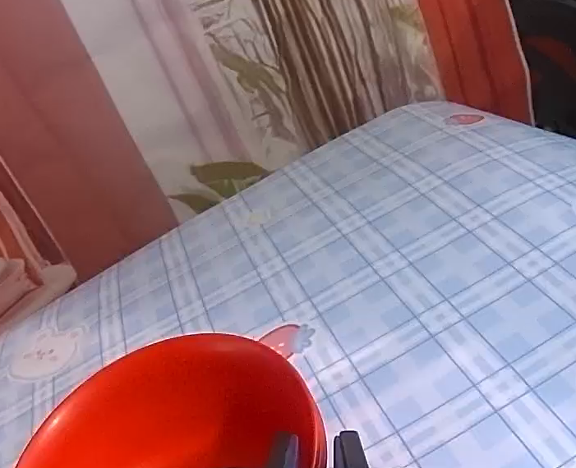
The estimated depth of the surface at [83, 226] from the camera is 0.56 meters.
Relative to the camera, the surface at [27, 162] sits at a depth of 0.51 meters.
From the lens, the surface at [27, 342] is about 0.40 meters away.
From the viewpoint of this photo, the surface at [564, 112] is 0.71 meters away.
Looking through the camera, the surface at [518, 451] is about 0.20 meters away.
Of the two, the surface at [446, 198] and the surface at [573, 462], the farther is the surface at [446, 198].
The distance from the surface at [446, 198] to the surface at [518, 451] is 0.17 meters.
